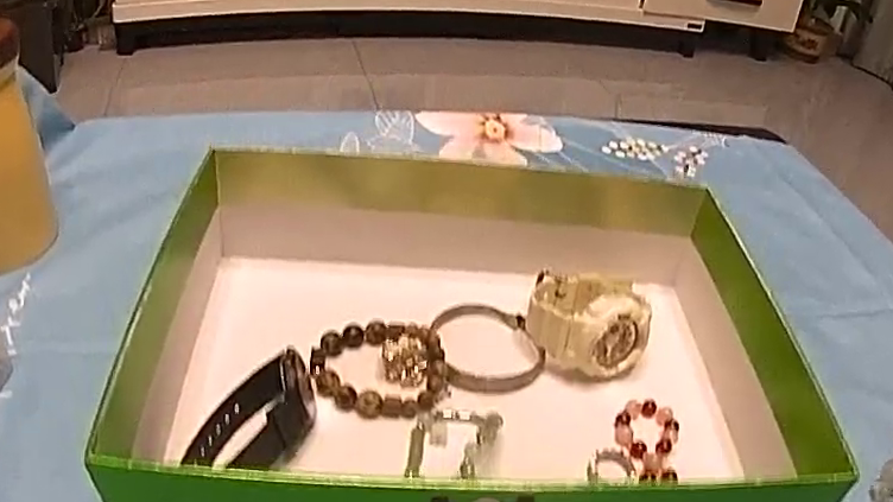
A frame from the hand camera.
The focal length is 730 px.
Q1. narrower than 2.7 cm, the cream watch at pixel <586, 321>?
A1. no

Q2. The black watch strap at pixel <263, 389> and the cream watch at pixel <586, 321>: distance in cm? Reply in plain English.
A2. I get 15.3 cm.

